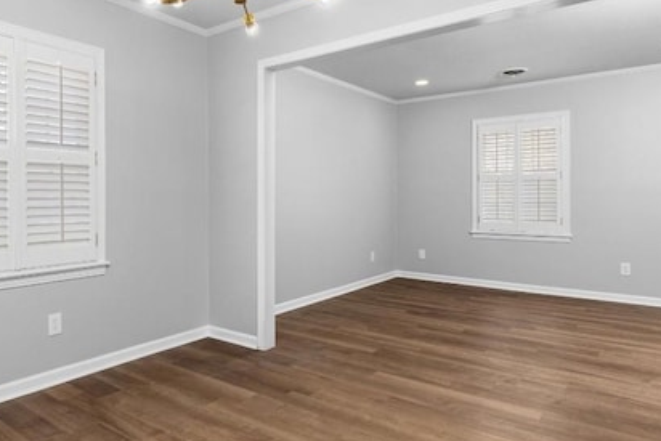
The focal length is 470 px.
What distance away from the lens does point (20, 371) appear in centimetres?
272

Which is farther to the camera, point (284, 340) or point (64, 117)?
point (284, 340)

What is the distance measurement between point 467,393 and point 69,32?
354 cm

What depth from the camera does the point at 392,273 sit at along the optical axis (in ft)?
24.4

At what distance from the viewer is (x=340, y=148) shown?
609 centimetres

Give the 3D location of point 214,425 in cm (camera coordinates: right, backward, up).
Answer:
(-65, -253, -112)

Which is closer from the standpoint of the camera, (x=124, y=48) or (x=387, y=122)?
(x=124, y=48)

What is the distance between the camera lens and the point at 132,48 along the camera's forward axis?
10.9 feet

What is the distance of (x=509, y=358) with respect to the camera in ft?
12.8

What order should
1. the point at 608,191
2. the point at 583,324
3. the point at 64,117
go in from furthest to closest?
1. the point at 608,191
2. the point at 583,324
3. the point at 64,117

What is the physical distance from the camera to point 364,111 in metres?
6.62

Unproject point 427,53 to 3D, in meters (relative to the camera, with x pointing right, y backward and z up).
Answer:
(0.95, -4.90, 1.71)

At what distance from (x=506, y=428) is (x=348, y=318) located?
237 cm

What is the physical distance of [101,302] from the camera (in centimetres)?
318

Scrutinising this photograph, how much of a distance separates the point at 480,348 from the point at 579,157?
132 inches

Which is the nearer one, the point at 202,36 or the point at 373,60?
the point at 202,36

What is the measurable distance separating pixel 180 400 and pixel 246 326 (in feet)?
3.71

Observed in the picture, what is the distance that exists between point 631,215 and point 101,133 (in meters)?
5.87

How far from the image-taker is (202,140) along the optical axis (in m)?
3.98

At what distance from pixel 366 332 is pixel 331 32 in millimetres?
2655

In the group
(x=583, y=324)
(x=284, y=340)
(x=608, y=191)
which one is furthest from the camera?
(x=608, y=191)

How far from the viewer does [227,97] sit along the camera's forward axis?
153 inches

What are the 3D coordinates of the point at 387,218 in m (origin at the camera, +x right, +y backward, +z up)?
(0.81, -7.26, 0.04)
